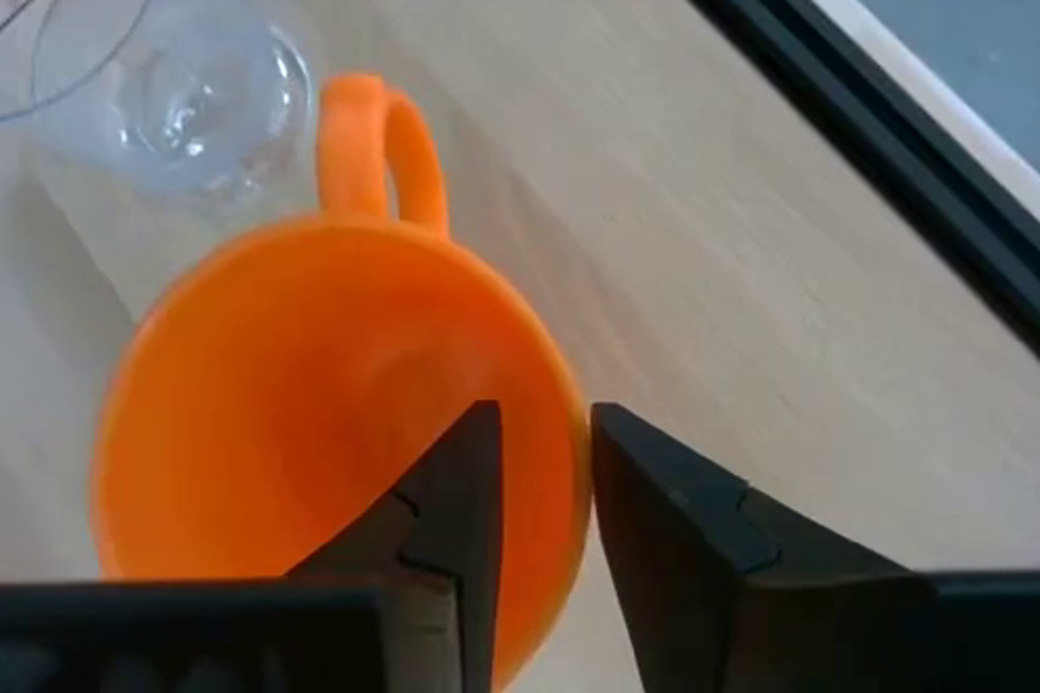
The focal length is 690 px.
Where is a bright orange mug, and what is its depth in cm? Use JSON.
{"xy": [325, 344], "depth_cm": 13.4}
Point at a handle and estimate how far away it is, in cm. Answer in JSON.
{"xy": [371, 124], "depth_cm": 12.5}
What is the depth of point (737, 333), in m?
0.190
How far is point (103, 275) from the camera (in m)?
0.274
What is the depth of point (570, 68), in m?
0.205
